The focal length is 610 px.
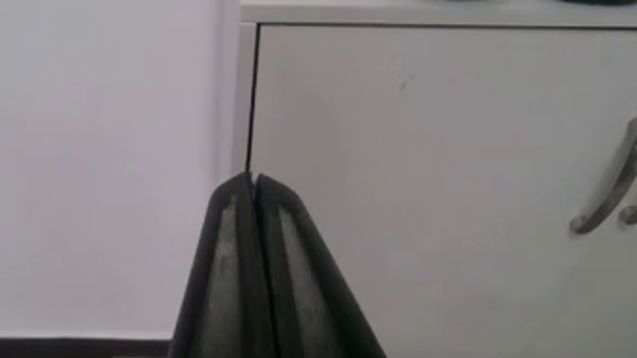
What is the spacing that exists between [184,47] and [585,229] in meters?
0.367

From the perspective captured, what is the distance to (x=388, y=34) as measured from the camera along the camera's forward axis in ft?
1.003

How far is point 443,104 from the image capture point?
33.7 cm

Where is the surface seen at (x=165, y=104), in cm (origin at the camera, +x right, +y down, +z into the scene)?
(-15.6, -7.6, 60.7)

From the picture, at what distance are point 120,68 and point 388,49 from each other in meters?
0.350

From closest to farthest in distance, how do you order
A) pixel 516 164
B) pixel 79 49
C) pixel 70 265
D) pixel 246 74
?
pixel 246 74 → pixel 516 164 → pixel 79 49 → pixel 70 265

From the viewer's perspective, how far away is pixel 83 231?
69.9 cm

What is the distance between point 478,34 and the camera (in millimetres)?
315

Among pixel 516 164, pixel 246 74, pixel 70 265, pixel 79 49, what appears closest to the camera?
pixel 246 74

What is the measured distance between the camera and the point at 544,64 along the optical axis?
33.3cm

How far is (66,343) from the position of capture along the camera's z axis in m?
0.825

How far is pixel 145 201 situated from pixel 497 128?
1.455ft

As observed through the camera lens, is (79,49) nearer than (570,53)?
No

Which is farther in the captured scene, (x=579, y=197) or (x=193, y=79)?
(x=193, y=79)

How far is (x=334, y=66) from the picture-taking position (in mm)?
311

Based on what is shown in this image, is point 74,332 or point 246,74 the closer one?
point 246,74

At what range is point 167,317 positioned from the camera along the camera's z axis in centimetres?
80.4

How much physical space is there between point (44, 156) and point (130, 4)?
7.86 inches

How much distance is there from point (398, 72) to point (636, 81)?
125 mm

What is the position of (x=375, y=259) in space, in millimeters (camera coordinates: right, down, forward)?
(34, 53, 408)

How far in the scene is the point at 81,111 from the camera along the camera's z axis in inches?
23.47

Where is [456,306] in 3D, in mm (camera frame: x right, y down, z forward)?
(95, 91, 454)

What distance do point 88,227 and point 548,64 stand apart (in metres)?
0.541
